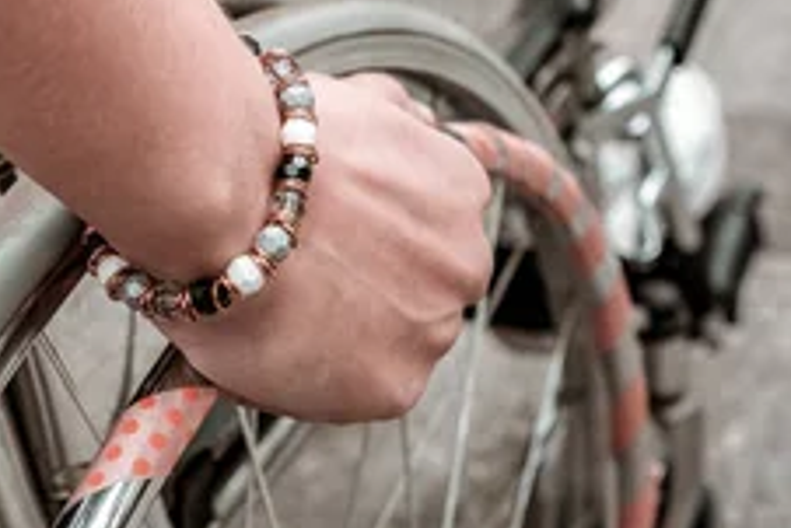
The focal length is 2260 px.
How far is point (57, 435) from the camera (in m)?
0.581
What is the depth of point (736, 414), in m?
1.123
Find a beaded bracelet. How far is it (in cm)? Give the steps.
Pixel: (267, 236)
Opposite edges: (155, 319), (313, 92)
Span in pixels = sqrt((313 - 155)**2 + (319 - 92)**2) = 277 px
True span ~ 6.0 cm
Depth = focal length * true span / span in pixels = 2260 * 6.0 / 277 = 49.0 cm
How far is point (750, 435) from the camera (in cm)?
110.4
